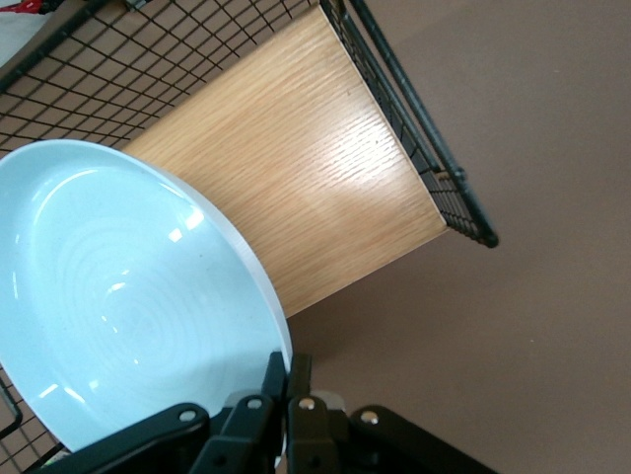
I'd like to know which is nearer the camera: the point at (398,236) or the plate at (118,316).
the plate at (118,316)
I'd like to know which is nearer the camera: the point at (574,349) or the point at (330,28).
the point at (330,28)
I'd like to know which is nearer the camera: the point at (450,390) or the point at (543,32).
the point at (543,32)
